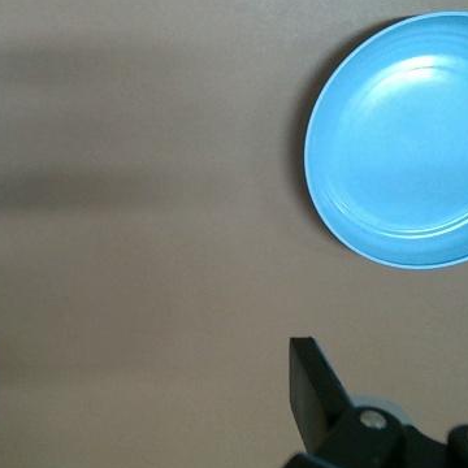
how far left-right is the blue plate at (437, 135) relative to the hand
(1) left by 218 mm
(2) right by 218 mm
(2) right by 218 mm
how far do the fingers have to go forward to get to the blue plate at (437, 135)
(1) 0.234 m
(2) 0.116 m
(1) 0.234 m
